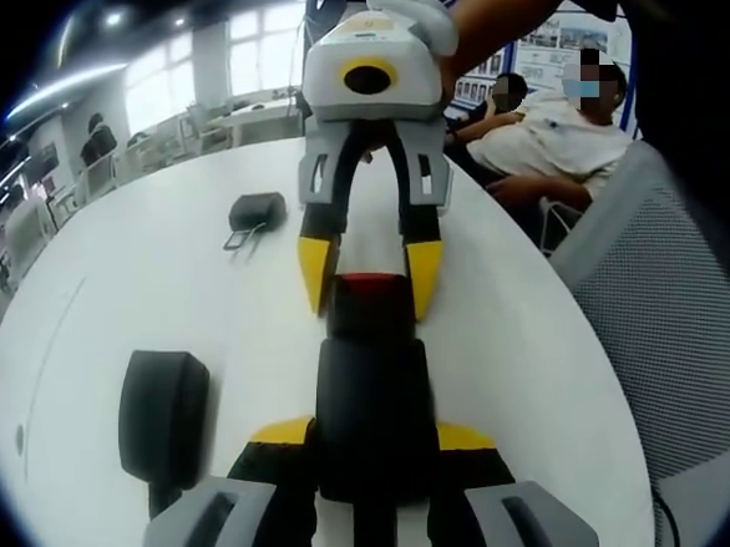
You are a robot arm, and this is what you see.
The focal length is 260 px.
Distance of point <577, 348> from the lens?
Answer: 15.0 centimetres
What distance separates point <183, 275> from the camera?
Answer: 20.3 centimetres
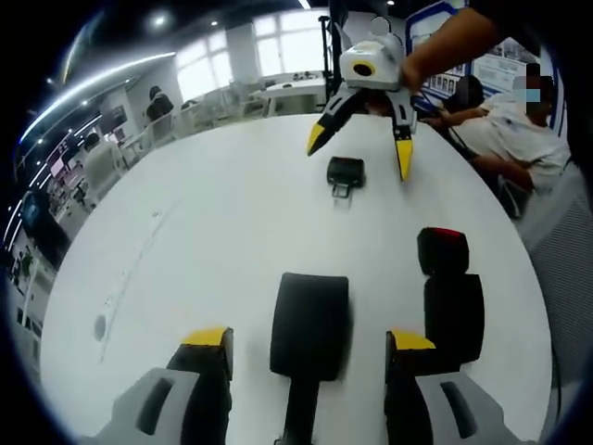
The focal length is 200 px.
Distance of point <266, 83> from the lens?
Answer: 242.2 centimetres
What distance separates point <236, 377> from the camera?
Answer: 11.8 centimetres
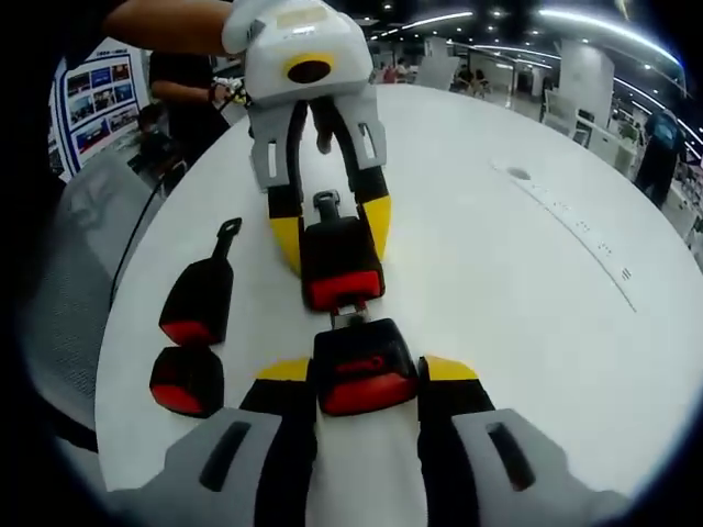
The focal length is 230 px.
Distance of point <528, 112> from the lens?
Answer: 259.6 centimetres
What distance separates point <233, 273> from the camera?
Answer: 18.0 centimetres
